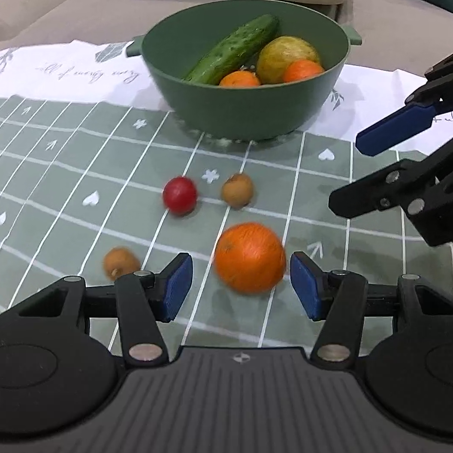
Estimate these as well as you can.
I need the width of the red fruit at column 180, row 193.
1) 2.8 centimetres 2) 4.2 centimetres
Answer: 1
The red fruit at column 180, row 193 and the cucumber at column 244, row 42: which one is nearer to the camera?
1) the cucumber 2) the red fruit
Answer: 2
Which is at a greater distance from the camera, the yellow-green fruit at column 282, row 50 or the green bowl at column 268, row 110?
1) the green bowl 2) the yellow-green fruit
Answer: 2
